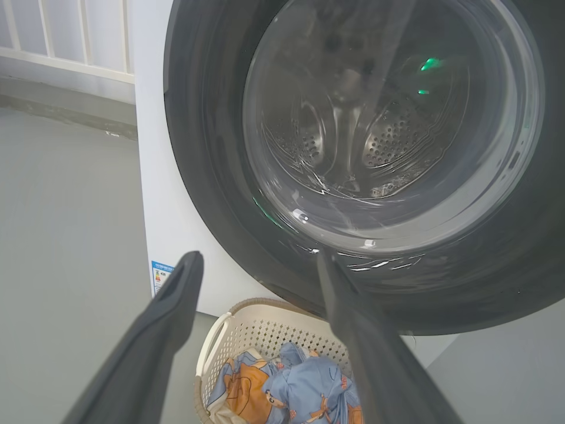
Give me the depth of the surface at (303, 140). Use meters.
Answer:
It's about 0.399 m away.
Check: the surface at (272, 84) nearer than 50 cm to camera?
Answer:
Yes
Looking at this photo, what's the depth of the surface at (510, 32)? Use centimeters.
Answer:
I'd estimate 26.0 cm.
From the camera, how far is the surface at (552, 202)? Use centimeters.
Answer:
The camera is 31.2 cm from the surface at (552, 202).
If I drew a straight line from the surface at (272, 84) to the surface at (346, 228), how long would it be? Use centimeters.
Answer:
Close to 22.2 cm.
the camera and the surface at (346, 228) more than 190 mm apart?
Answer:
Yes
